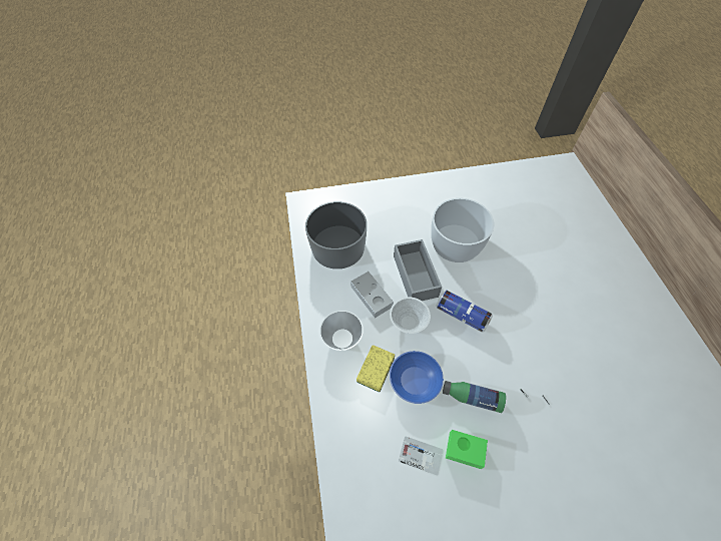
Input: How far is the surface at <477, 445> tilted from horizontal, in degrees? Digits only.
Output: 0
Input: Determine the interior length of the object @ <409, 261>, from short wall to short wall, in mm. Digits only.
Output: 146
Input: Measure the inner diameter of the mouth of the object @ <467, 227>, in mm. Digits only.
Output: 154
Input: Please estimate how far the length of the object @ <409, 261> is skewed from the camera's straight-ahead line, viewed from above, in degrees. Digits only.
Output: 13
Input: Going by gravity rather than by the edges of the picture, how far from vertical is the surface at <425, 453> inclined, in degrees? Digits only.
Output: 90
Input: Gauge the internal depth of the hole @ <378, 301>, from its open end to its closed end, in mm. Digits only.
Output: 8
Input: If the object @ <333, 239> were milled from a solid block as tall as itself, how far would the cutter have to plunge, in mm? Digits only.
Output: 95
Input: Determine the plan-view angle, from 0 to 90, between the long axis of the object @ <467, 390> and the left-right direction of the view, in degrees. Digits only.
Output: 16
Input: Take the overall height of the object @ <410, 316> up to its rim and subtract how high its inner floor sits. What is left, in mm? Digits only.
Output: 44
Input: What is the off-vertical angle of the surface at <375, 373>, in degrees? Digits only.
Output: 90
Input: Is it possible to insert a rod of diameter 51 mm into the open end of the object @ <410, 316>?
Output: Yep
